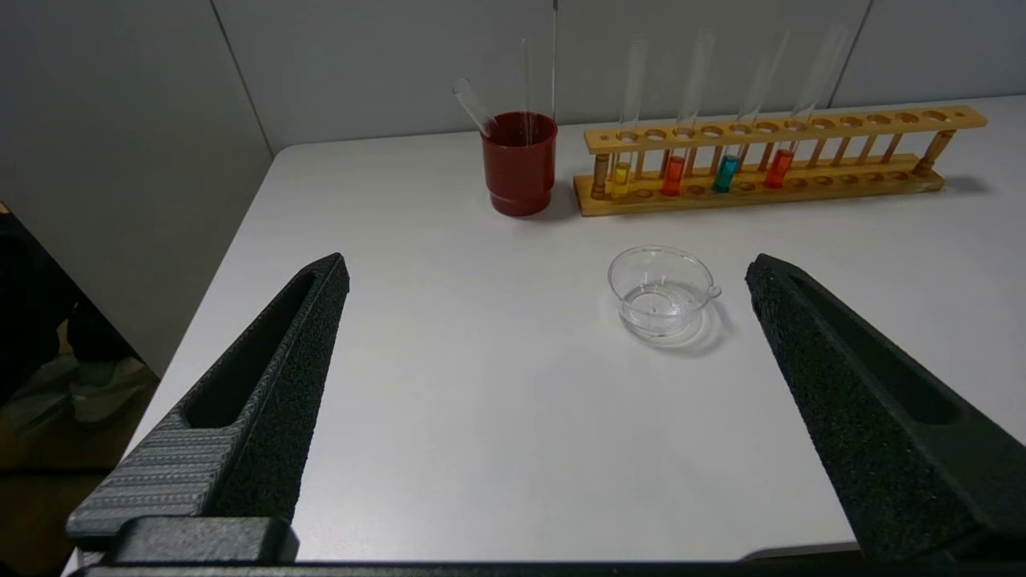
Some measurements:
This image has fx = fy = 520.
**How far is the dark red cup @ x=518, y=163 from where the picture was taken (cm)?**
52.6 cm

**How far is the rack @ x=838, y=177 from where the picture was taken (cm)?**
57.1 cm

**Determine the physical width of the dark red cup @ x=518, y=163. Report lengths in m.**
0.073 m

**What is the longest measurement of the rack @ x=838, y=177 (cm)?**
38.5 cm

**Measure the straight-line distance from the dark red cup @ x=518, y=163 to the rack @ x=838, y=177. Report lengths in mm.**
361 mm

